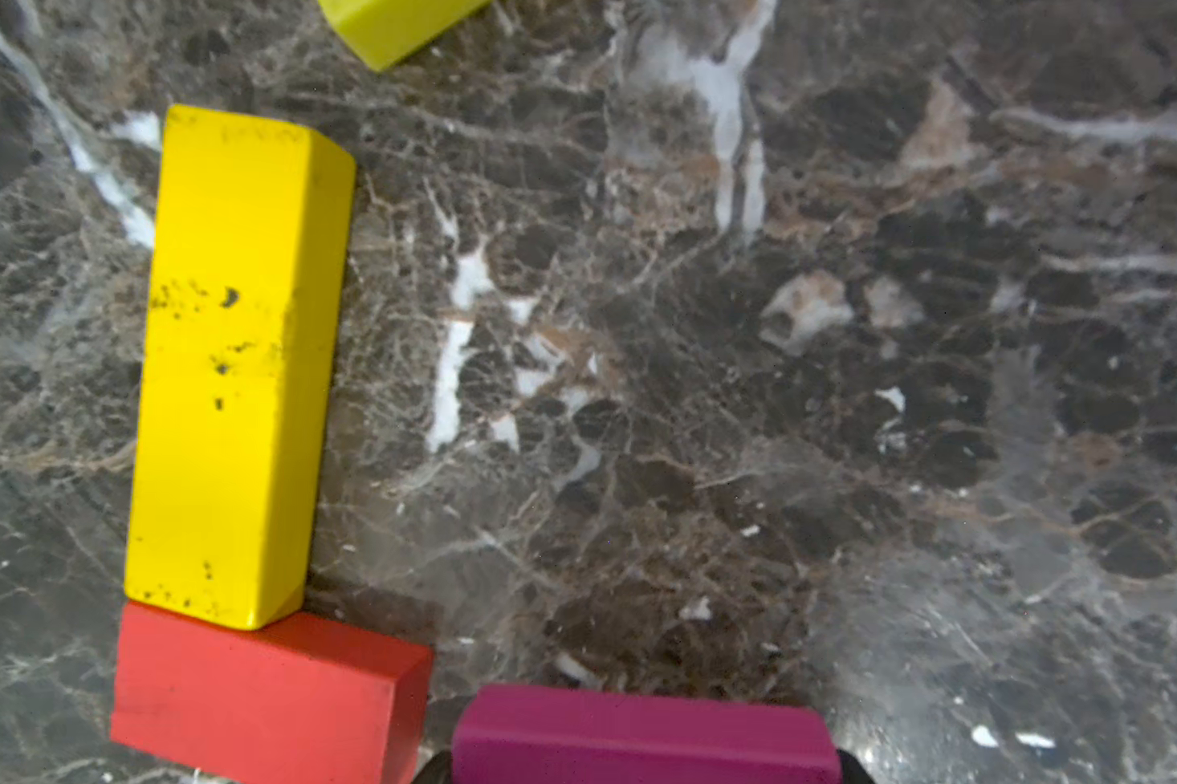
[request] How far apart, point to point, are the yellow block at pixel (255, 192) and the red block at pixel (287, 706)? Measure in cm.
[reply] Roughly 9.1 cm
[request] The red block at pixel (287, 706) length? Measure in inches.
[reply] Roughly 2.5 in
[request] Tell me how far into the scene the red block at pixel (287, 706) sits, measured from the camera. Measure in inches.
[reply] Roughly 4.2 in
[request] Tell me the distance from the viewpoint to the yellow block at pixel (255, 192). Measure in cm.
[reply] Roughly 9.9 cm
